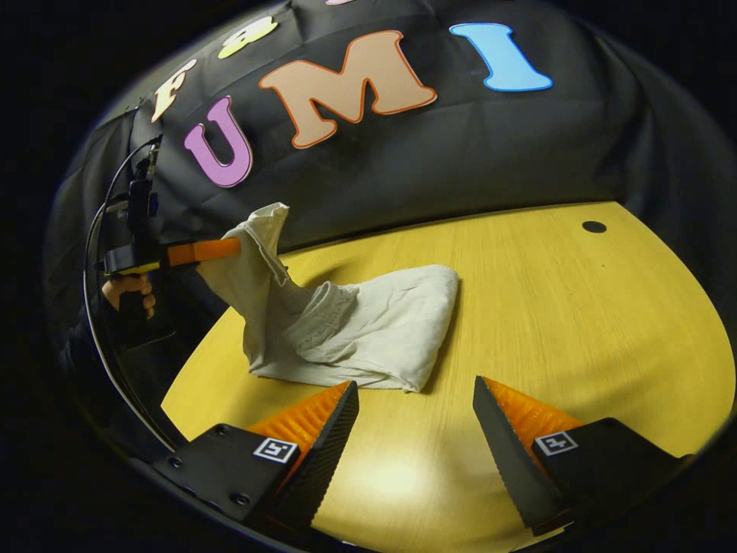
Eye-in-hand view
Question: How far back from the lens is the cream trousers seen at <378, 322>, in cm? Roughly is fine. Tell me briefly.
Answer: The cream trousers seen at <378, 322> is at a depth of 35 cm.

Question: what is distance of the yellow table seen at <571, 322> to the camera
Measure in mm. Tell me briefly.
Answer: Looking through the camera, the yellow table seen at <571, 322> is about 233 mm away.

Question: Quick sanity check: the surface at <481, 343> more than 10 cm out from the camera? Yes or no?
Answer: yes

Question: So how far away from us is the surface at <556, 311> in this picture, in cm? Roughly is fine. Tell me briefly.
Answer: From where the picture was taken, the surface at <556, 311> is about 26 cm away.

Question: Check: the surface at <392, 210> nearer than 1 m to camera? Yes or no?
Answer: yes

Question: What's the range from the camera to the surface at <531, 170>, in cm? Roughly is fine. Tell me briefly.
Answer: From where the picture was taken, the surface at <531, 170> is about 45 cm away.

